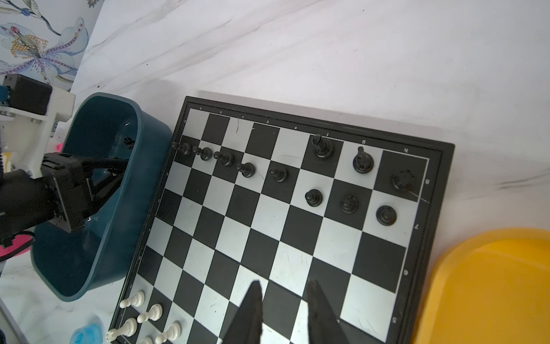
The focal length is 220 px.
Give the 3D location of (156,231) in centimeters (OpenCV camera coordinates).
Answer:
(-15.5, 7.2, 29.9)

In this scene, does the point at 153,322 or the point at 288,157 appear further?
the point at 153,322

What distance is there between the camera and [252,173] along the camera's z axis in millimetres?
247

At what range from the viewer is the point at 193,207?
0.915 feet

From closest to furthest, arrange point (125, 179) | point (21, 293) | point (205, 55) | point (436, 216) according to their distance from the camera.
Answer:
point (436, 216) → point (125, 179) → point (205, 55) → point (21, 293)

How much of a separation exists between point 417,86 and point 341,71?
7.9 centimetres

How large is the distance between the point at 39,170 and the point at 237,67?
0.245 metres

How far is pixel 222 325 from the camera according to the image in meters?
0.237

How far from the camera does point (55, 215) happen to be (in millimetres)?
251

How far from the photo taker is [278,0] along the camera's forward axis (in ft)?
0.994

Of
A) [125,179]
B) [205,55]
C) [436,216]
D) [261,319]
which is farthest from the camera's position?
[205,55]

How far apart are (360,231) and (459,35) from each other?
199 mm

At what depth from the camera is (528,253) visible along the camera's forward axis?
5.96 inches

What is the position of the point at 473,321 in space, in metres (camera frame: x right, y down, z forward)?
(0.151, 0.106, 0.168)

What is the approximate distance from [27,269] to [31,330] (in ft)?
0.347

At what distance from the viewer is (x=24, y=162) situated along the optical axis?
0.232 meters

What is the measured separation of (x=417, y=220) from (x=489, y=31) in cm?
17.7

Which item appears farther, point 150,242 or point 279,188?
point 150,242

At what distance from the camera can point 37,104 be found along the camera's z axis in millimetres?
229

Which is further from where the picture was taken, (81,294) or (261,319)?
(81,294)

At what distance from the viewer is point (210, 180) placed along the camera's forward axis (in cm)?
27.4

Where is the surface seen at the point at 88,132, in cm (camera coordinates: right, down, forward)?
(-29.3, -5.9, 35.9)

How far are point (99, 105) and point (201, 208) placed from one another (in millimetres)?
234
